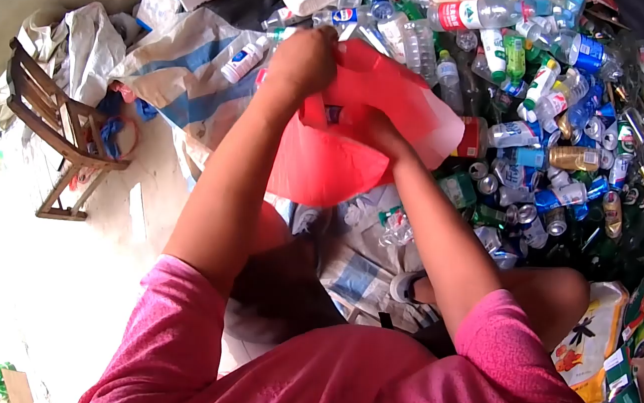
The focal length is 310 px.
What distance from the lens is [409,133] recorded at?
633 mm

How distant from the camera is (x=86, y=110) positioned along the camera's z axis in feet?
2.81

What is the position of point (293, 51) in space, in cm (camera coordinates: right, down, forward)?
(-3.7, -18.3, 34.5)

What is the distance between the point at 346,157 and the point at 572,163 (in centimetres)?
70.4

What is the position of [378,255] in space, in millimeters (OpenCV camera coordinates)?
(163, 160, 880)

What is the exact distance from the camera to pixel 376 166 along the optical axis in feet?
1.39

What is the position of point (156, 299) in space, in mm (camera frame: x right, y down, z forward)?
(-168, 102, 268)

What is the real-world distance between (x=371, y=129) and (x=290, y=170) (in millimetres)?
258

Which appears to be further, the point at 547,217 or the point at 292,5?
the point at 292,5

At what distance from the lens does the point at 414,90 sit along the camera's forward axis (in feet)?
1.86

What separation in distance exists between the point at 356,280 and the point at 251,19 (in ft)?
3.16

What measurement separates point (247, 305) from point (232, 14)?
1.01 metres

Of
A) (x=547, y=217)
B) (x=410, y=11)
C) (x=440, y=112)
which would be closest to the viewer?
(x=440, y=112)

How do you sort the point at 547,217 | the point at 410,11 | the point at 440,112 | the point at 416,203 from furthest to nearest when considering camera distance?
the point at 410,11
the point at 547,217
the point at 440,112
the point at 416,203

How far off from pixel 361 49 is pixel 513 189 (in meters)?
0.64

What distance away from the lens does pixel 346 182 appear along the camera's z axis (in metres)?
0.46

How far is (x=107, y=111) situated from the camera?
95.6 centimetres

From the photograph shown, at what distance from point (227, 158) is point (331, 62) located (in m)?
0.18

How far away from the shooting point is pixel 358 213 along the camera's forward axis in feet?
2.94

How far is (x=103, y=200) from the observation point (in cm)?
96.5

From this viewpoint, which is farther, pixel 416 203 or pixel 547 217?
pixel 547 217

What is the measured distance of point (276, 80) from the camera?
33.1 centimetres
